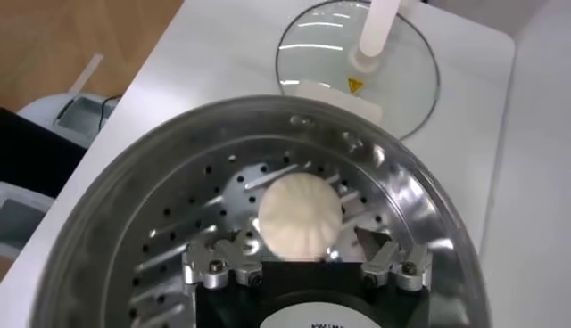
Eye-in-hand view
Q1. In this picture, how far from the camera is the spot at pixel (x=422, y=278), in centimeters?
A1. 14.2

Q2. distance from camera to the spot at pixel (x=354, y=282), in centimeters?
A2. 14.6

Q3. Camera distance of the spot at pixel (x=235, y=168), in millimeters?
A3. 287

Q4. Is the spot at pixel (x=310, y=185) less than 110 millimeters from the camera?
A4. No.

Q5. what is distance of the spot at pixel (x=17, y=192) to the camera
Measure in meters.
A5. 0.881

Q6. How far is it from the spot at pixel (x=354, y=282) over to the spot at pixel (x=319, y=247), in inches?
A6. 3.8

